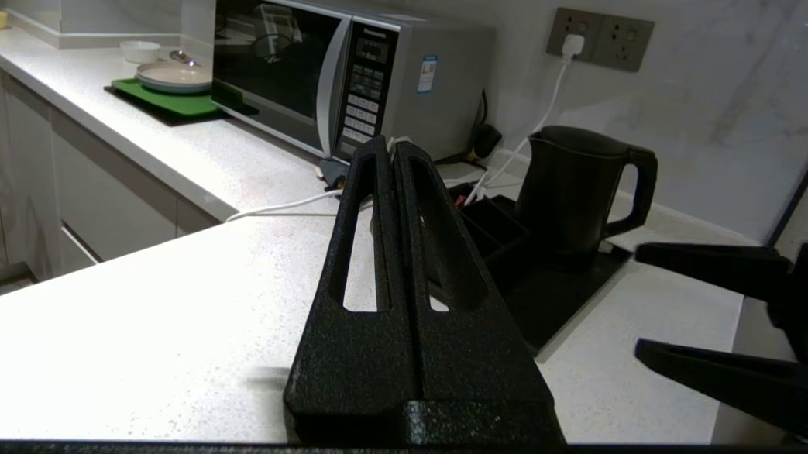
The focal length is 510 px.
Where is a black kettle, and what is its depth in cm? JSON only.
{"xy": [579, 162], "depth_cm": 69.4}
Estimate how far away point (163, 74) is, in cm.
121.2
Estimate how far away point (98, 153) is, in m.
1.122
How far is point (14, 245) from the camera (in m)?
1.743
